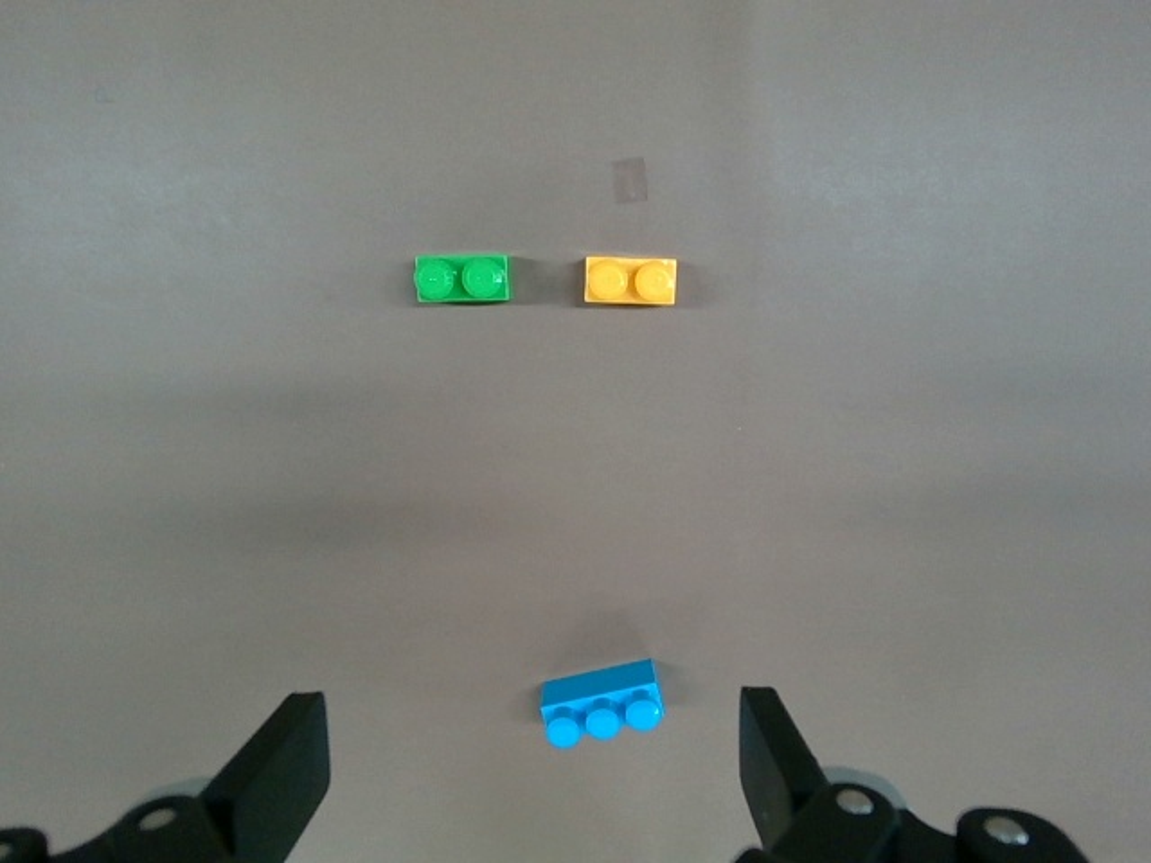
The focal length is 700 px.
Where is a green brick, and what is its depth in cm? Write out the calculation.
Position in the image: (445, 277)
Edges: (414, 279), (509, 279)
Size in the image = 509 - 414 = 95 px
True size ≈ 6.4 cm
Distance from the camera = focal length · true size / size in the image = 700 · 6.4 / 95 = 47.2 cm
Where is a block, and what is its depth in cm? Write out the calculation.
Position in the image: (597, 702)
Edges: (544, 717), (661, 691)
Size in the image = √((661 - 544)² + (717 - 691)²) = 120 px
True size ≈ 9.4 cm
Distance from the camera = focal length · true size / size in the image = 700 · 9.4 / 120 = 54.8 cm
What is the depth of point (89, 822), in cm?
61.0
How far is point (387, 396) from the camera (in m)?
0.530
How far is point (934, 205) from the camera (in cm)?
50.2
